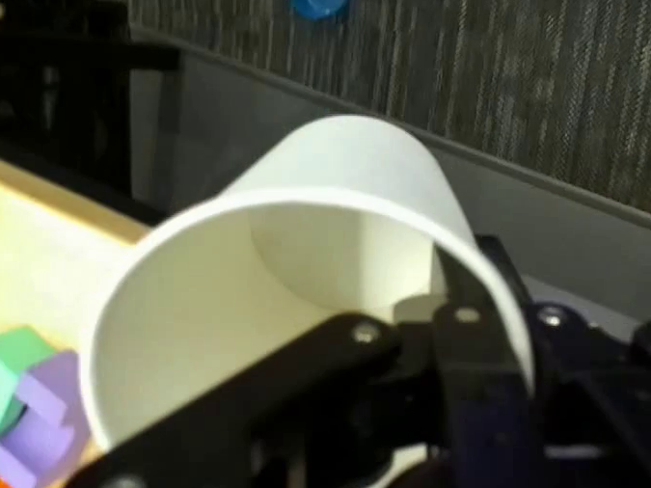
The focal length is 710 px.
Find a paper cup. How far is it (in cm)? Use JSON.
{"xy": [307, 247], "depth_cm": 21.6}
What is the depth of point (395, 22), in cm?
133.6
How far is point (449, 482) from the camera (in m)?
0.08
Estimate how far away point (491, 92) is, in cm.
129.3
